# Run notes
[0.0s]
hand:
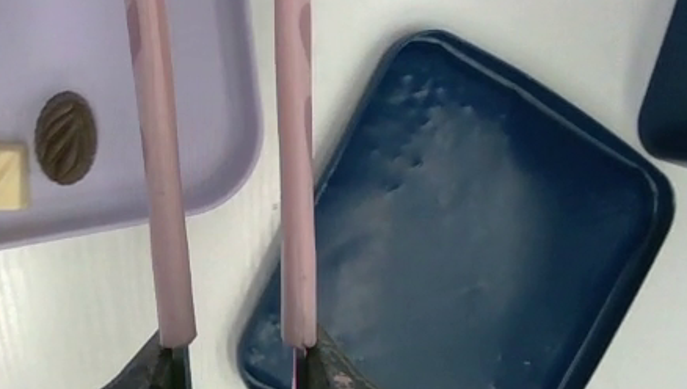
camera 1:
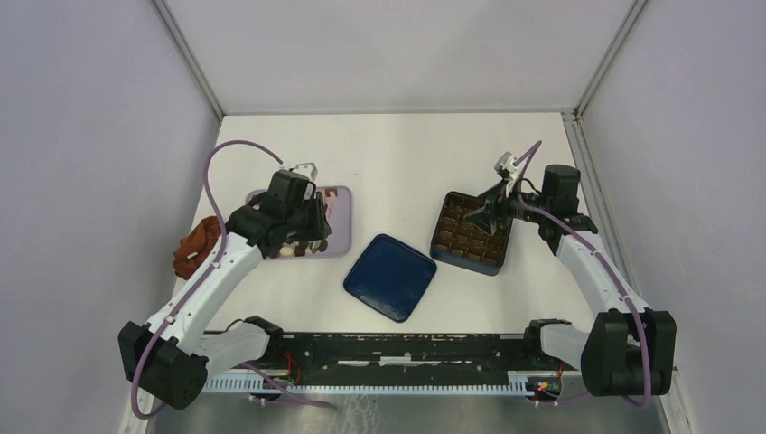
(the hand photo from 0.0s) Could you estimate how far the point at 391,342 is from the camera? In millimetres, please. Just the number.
335
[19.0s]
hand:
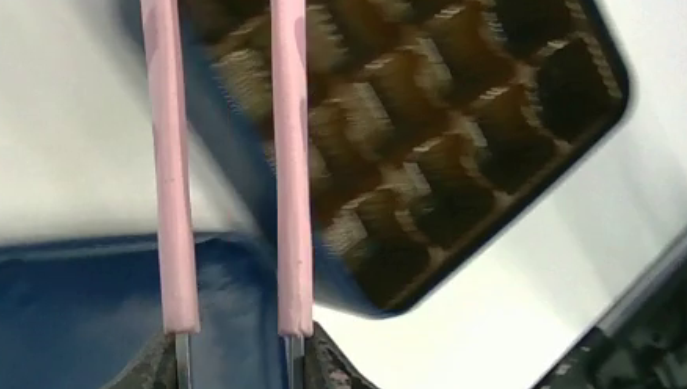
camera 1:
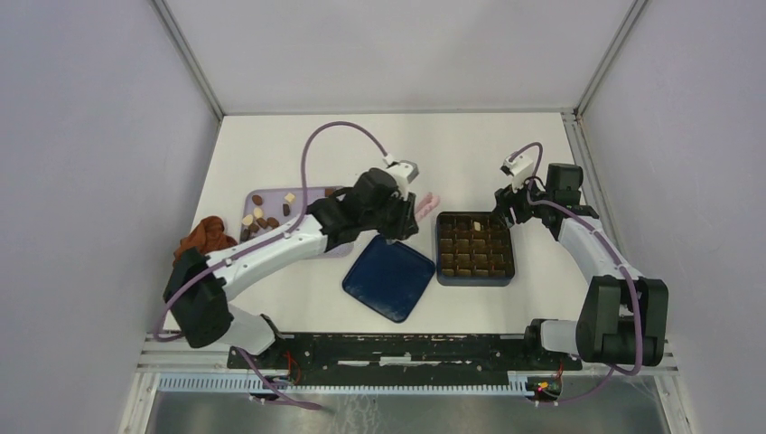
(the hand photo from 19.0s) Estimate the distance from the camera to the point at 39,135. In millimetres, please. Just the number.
274
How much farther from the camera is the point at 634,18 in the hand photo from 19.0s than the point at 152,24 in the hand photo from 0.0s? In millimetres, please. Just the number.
324
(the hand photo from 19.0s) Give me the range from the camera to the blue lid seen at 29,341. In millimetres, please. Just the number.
265
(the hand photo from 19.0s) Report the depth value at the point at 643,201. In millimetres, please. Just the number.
437
